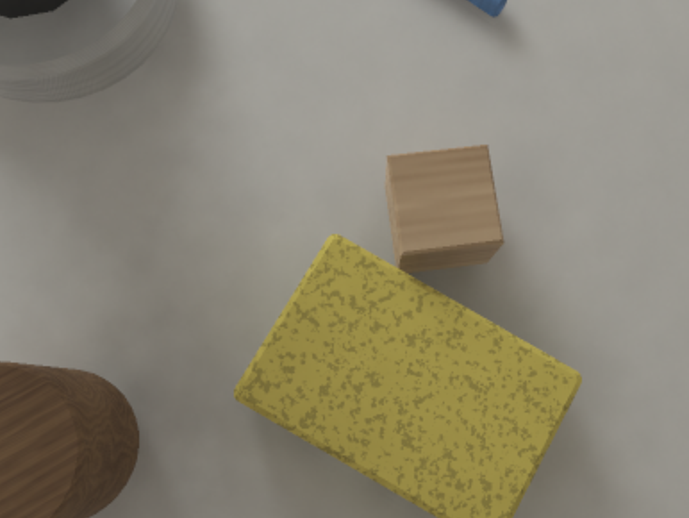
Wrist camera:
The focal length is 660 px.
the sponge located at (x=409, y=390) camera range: 7.4in
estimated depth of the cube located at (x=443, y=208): 7.6in
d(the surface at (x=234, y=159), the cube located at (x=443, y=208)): 3.1in
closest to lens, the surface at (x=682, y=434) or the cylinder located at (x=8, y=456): the cylinder located at (x=8, y=456)
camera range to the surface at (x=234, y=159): 9.2in
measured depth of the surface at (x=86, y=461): 6.9in
